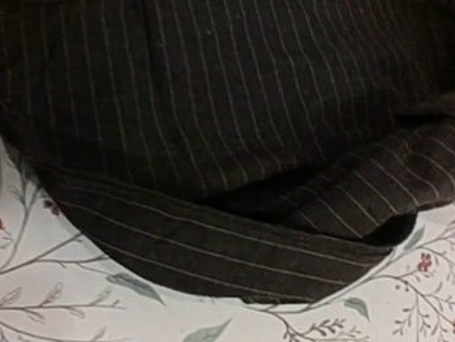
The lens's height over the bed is 236 mm.
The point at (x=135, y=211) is 38 mm above the bed.
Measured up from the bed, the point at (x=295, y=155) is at 18 mm.
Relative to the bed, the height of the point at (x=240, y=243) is 47 mm.
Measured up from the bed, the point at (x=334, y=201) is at 54 mm.
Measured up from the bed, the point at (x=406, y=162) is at 73 mm.
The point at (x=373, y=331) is 0 mm above the bed.
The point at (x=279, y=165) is 22 mm above the bed.
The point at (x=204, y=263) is 39 mm above the bed.
